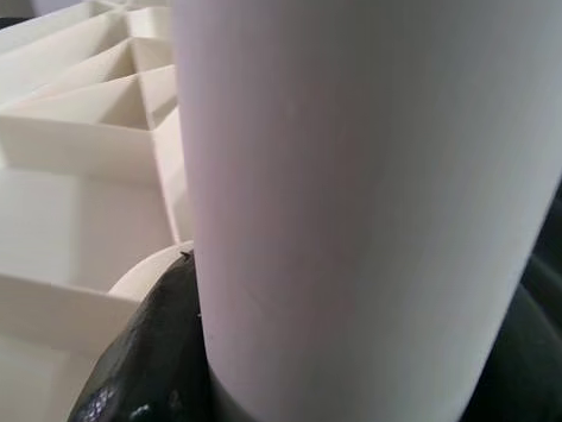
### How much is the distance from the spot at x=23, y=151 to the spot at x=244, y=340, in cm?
27.5 cm

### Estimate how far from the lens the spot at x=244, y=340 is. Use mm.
55 mm

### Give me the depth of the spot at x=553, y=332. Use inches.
2.4 in

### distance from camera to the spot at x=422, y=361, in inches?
2.1 in

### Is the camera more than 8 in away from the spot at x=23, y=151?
yes

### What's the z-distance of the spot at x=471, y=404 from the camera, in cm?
6.2 cm

